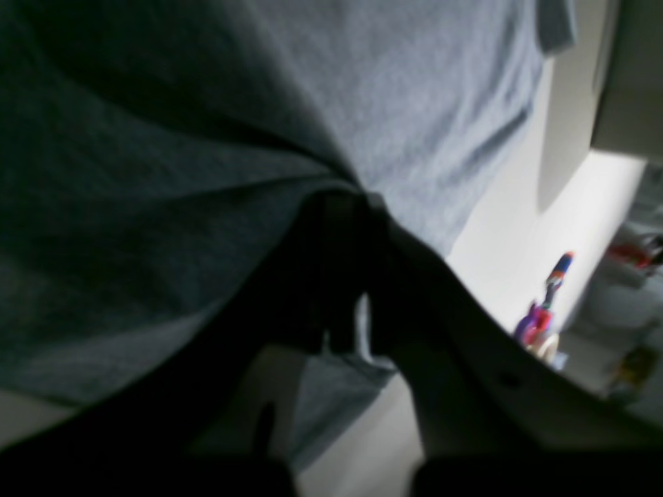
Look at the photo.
The image puts the surface at <524, 47> at a depth of 11.3 in.
Compared with the surface at <130, 299>, the surface at <491, 268> is farther from the lens by 12.3 in.
Between the surface at <177, 215> and the surface at <630, 137>, the one more in the foreground is the surface at <177, 215>.
Going straight from the surface at <68, 384> to the surface at <177, 215> covers 2.6 in.
The surface at <630, 137> and the surface at <524, 47> sit about 12.6 in from each other.
The depth at the surface at <68, 384> is 5.2 in.
The camera sees the surface at <215, 221> at a depth of 5.7 in.
